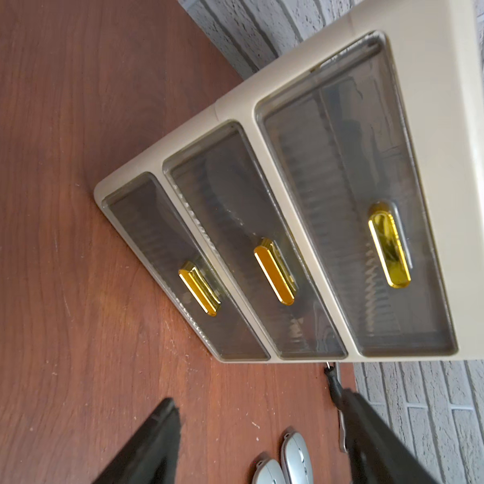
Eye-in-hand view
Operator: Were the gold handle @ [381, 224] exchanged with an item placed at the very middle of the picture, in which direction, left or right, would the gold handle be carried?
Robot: Left.
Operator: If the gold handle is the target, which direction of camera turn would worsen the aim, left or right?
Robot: Left.
